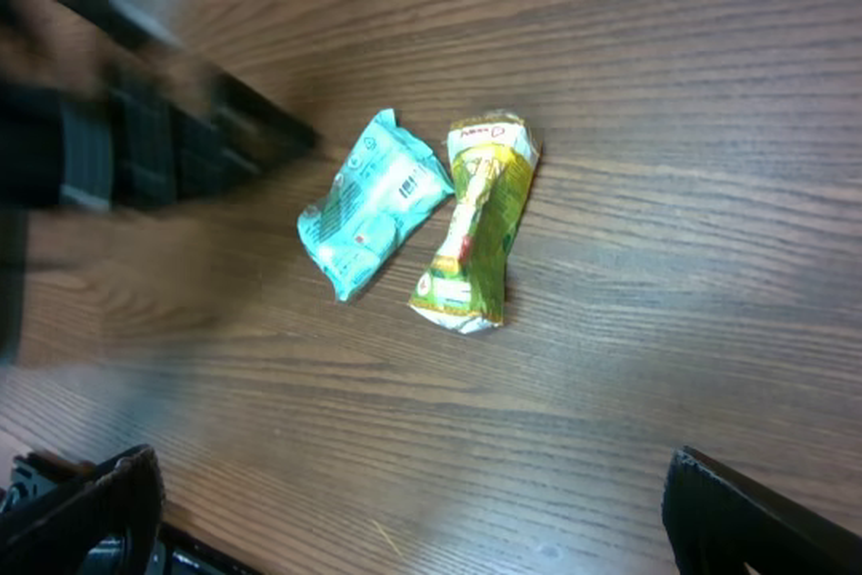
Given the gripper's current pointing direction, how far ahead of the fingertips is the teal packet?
29.4 cm.
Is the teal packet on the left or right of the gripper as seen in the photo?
Left.
